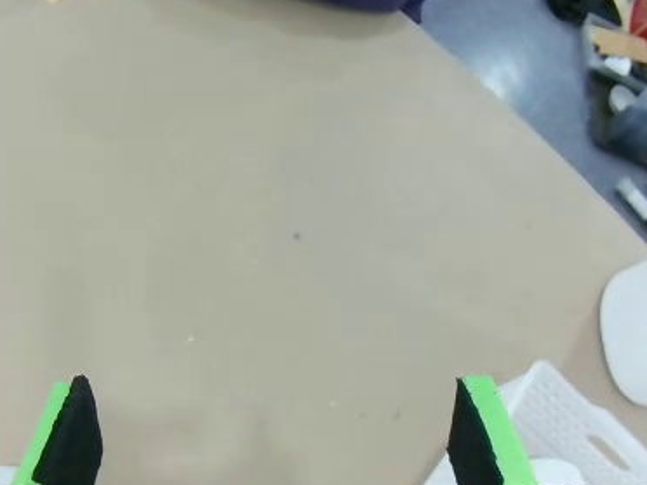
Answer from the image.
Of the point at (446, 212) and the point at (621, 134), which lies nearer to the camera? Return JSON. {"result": "point at (446, 212)"}
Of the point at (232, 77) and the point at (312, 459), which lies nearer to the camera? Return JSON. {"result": "point at (312, 459)"}
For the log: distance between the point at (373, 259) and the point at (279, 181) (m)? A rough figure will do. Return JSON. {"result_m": 0.10}
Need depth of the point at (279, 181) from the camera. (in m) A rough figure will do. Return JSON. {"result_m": 0.49}
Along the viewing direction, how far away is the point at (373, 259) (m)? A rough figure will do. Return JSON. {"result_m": 0.49}
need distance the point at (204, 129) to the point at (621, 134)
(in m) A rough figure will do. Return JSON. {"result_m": 1.65}
